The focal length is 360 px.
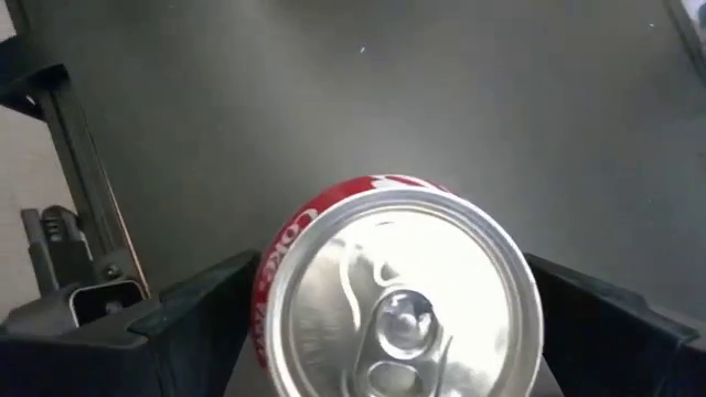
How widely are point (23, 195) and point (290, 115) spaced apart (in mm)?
140

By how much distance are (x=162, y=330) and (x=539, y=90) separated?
0.225m

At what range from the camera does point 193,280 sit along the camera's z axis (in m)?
0.080

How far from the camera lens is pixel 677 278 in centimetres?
19.8

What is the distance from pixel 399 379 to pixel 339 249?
2.7 cm

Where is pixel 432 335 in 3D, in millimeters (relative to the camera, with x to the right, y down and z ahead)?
(15, 26, 68)

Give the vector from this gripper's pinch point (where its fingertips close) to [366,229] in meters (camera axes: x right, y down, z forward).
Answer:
(-0.008, -0.013, -0.038)

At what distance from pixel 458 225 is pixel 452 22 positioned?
18.5cm

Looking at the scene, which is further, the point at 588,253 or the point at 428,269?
the point at 588,253

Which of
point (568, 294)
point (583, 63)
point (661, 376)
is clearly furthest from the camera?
point (583, 63)

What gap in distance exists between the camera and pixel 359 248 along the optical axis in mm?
70

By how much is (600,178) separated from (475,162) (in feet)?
0.242

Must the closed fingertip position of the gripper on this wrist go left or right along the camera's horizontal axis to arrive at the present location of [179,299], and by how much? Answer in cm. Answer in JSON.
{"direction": "left", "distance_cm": 4.5}

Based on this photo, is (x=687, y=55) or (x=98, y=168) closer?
(x=98, y=168)

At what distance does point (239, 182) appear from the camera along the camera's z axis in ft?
0.638

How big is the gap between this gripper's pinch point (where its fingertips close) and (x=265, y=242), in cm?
10.0

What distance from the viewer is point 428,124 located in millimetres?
204

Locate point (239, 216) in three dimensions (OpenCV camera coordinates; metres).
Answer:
(-0.061, 0.008, 0.192)

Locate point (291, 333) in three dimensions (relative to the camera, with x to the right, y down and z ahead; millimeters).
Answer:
(-12, 25, 68)

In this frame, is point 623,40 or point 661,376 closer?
point 661,376

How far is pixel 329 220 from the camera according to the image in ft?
0.230

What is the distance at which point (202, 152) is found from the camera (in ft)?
0.641

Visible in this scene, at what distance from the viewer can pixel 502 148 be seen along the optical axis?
0.204 meters

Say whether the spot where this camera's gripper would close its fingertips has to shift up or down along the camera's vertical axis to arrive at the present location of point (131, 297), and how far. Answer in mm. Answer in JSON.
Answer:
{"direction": "down", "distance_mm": 28}

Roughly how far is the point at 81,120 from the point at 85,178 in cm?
3.3

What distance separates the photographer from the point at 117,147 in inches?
7.62

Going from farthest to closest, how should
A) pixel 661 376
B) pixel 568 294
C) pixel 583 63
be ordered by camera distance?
pixel 583 63
pixel 568 294
pixel 661 376
